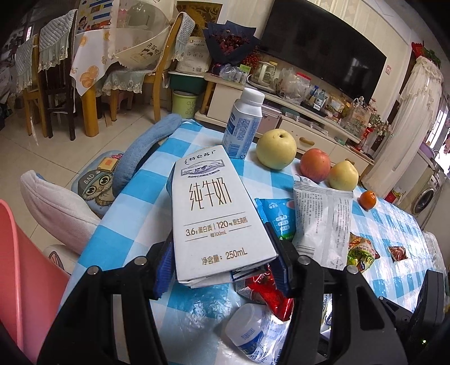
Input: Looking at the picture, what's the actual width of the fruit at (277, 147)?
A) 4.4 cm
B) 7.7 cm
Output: B
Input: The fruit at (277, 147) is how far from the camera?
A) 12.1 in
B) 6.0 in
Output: A
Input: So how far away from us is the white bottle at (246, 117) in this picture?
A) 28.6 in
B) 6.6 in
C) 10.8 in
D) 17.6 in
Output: C
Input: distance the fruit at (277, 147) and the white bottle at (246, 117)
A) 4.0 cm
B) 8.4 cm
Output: B
